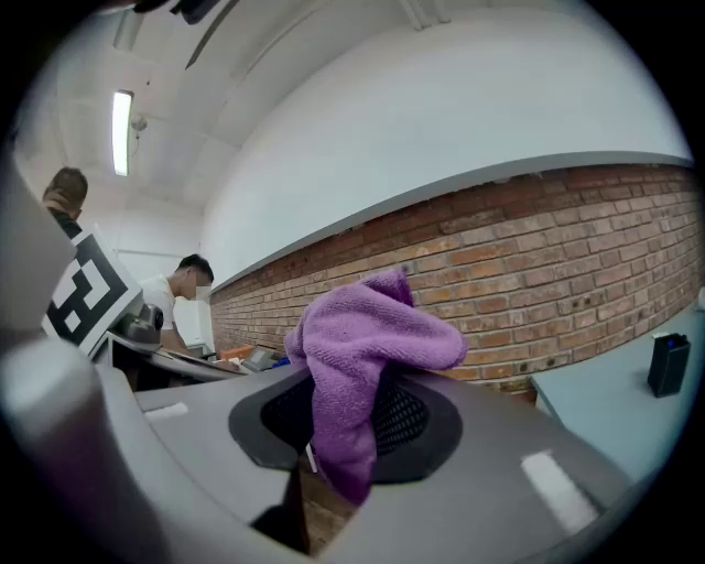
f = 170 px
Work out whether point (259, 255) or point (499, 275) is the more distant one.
point (259, 255)

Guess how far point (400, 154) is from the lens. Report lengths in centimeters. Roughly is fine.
47

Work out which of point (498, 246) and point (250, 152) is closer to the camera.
point (498, 246)

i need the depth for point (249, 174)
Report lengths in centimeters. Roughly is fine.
105

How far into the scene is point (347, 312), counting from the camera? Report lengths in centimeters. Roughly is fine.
9

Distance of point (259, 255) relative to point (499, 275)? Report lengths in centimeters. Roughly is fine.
113

